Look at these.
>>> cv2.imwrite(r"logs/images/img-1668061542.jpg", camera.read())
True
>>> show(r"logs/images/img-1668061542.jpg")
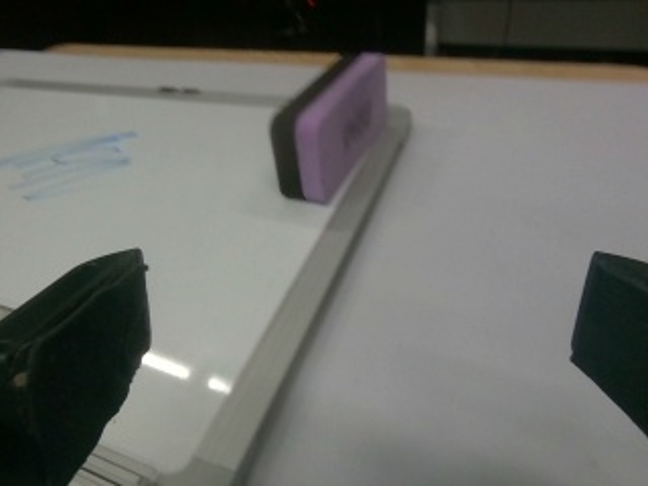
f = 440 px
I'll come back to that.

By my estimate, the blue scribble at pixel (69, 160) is 0.317 metres from the camera.
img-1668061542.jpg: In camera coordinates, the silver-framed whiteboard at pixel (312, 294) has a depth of 0.200 metres.
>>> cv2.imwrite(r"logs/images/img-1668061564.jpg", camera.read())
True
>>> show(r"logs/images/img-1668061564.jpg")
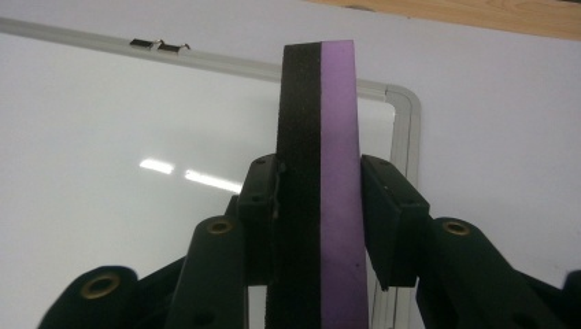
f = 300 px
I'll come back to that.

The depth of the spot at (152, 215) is 0.177 metres.
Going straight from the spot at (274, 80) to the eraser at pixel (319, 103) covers 0.130 metres.
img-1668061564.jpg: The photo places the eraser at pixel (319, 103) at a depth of 0.108 metres.
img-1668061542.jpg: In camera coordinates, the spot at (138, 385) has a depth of 0.172 metres.
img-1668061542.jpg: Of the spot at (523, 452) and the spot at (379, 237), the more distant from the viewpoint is the spot at (379, 237).
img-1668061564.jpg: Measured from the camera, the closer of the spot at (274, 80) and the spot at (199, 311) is the spot at (199, 311).
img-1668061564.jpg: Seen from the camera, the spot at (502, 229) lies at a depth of 0.175 metres.
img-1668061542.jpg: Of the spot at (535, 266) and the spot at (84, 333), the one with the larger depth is the spot at (535, 266).
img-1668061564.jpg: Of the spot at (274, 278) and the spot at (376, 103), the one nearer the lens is the spot at (274, 278).
